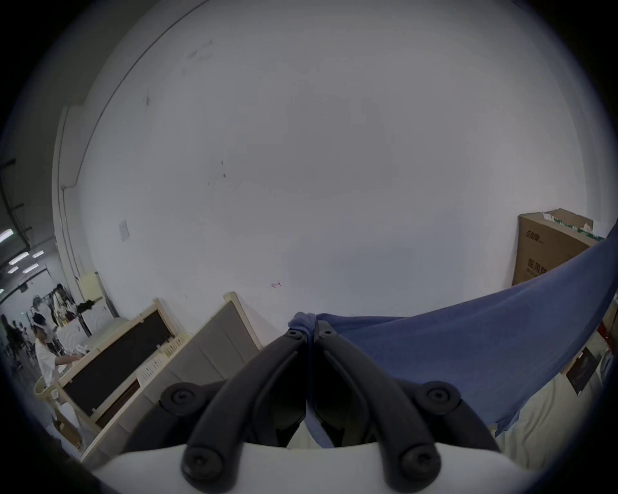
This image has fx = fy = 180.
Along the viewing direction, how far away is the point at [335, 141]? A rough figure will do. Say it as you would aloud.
sixty centimetres
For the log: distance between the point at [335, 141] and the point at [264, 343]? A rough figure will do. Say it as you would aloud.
one hundred thirteen centimetres
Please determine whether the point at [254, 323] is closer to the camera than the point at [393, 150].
no
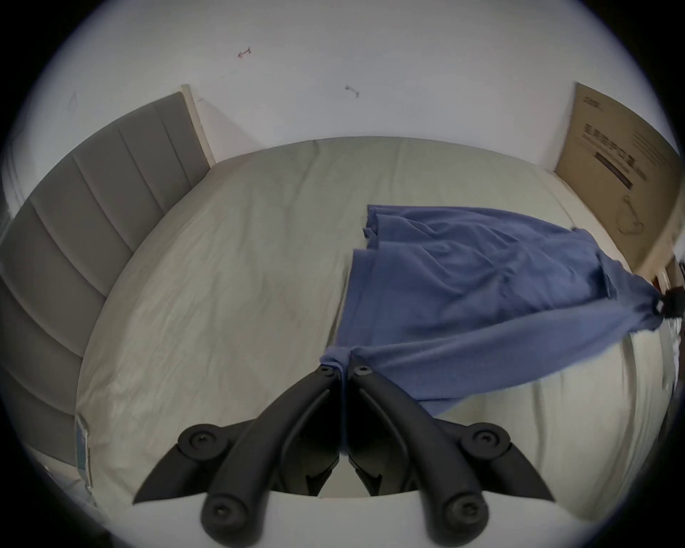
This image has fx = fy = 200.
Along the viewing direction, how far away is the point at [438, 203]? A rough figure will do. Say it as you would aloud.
thirty centimetres
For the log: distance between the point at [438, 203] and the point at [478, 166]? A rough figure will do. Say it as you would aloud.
twenty-nine centimetres
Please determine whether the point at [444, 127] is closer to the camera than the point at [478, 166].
no
